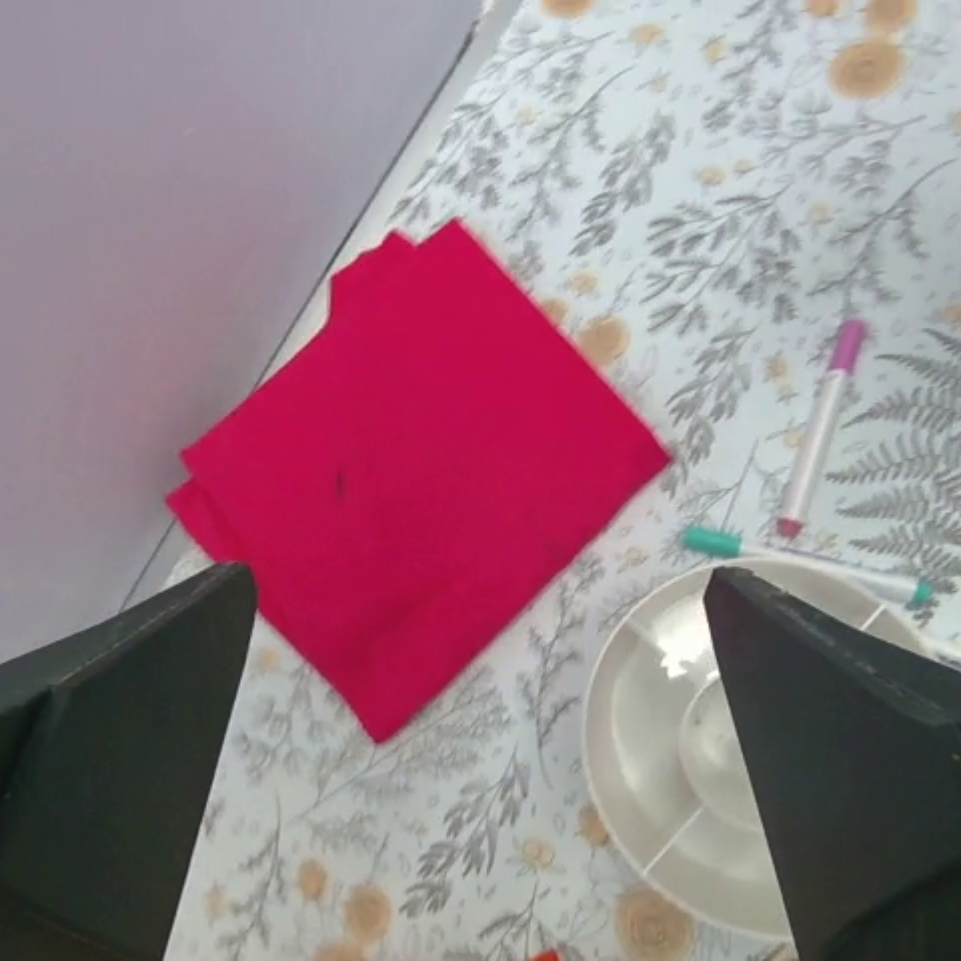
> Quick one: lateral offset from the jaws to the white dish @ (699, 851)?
right 9 centimeters
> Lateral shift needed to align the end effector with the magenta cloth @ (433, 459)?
left 3 centimeters
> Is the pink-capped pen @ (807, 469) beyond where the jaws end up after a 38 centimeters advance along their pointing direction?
no
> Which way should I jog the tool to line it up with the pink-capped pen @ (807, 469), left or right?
right
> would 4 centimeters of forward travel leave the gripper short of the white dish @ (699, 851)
no
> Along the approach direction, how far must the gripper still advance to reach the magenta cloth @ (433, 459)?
23 centimeters
